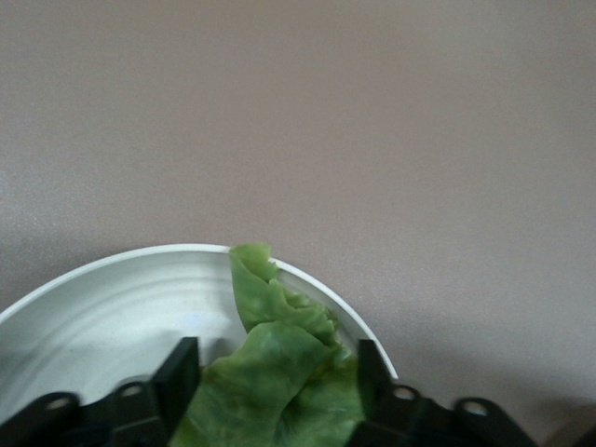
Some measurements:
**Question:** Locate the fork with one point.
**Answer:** Not in this picture.

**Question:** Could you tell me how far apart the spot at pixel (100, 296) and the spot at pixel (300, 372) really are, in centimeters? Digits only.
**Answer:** 9

